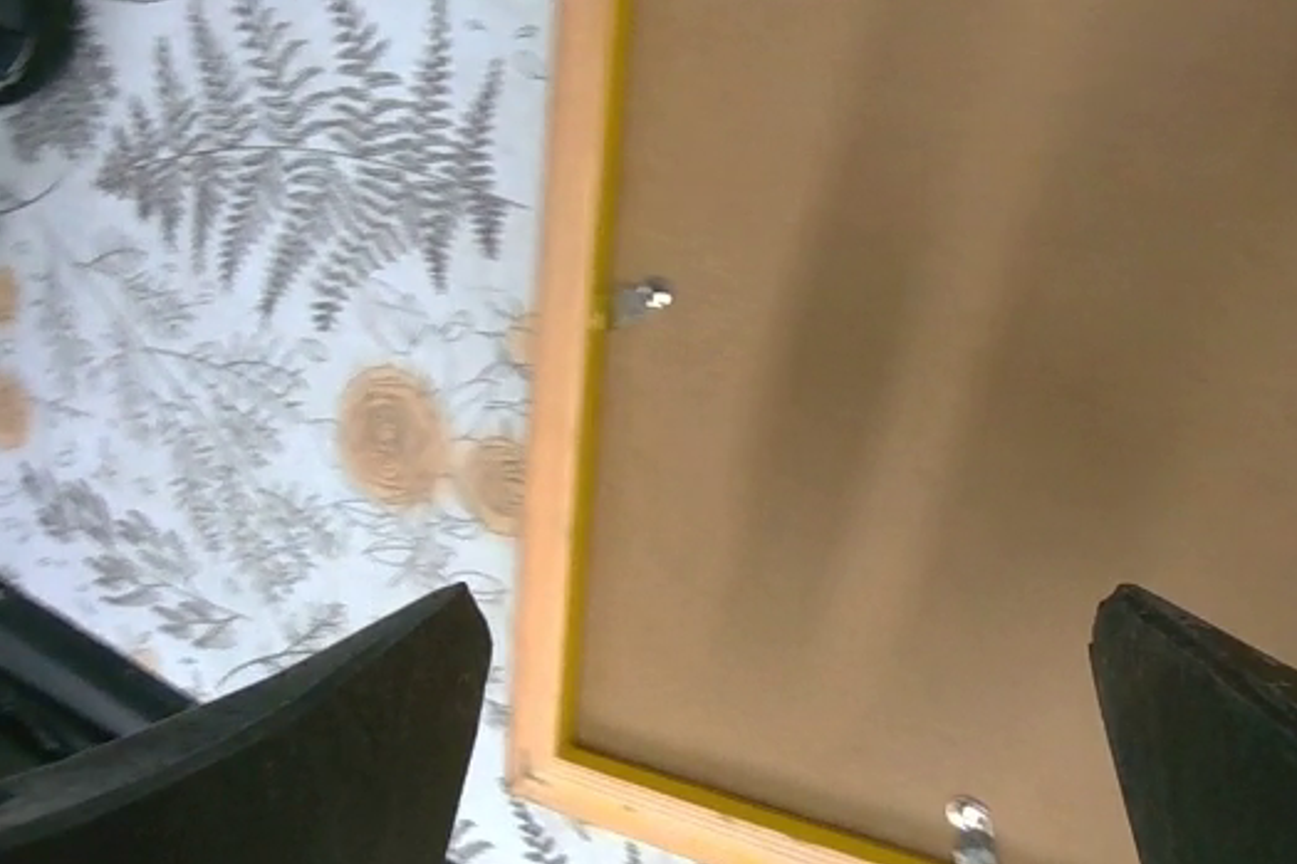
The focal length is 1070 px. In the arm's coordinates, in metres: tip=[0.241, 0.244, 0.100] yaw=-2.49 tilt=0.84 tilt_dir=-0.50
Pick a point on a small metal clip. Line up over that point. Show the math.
Small metal clip: at (976, 857)
Spot straight below the gripper: (970, 512)
Offset right in the image ≈ 0.004 m
Offset up in the image ≈ -0.079 m
Image right, in the arm's axes = (cos(yaw), sin(yaw)) = (cos(-2.49), sin(-2.49)) = (-0.795, -0.606)
Image up, in the arm's axes = (-sin(yaw), cos(yaw)) = (0.606, -0.795)
Move = offset right * image right + offset up * image up = 0.004 * (-0.795, -0.606) + (-0.079) * (0.606, -0.795) = (-0.051, 0.060) m
New position = tip + move = (0.241, 0.244) + (-0.051, 0.060) = (0.190, 0.304) m
Distance to move = sqrt((-0.051)^2 + 0.060^2) = 0.079 m
Lined up to begin with (within 0.02 m)? 0.079 >= 0.02, so no
